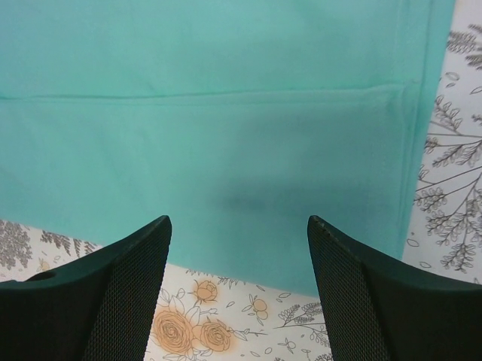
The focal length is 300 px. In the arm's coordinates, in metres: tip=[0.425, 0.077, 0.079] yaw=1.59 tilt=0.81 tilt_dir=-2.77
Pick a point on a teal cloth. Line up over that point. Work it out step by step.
Teal cloth: pixel (238, 118)
Spot straight below the gripper: (269, 201)
Offset right in the image ≈ -0.021 m
Offset up in the image ≈ 0.056 m
Image right, in the arm's axes = (cos(yaw), sin(yaw)) = (cos(1.59), sin(1.59)) = (-0.019, 1.000)
Image up, in the arm's axes = (-sin(yaw), cos(yaw)) = (-1.000, -0.019)
Move = offset right · image right + offset up · image up = -0.021 · (-0.019, 1.000) + 0.056 · (-1.000, -0.019) = (-0.056, -0.022) m
Target = tip + move = (0.425, 0.077) + (-0.056, -0.022) = (0.369, 0.055) m
Distance to move = √((-0.056)² + (-0.022)²) = 0.060 m
Lined up before the move (within 0.02 m)? 0.060 ≥ 0.02, so no
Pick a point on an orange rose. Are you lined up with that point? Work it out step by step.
Orange rose: pixel (213, 335)
Spot straight below the gripper: (269, 201)
Offset right in the image ≈ -0.046 m
Offset up in the image ≈ -0.115 m
Image right, in the arm's axes = (cos(yaw), sin(yaw)) = (cos(1.59), sin(1.59)) = (-0.019, 1.000)
Image up, in the arm's axes = (-sin(yaw), cos(yaw)) = (-1.000, -0.019)
Move = offset right · image right + offset up · image up = -0.046 · (-0.019, 1.000) + (-0.115) · (-1.000, -0.019) = (0.116, -0.044) m
Target = tip + move = (0.425, 0.077) + (0.116, -0.044) = (0.541, 0.033) m
Distance to move = √(0.116² + (-0.044)²) = 0.124 m
Lined up (within 0.02 m)? 0.124 ≥ 0.02, so no
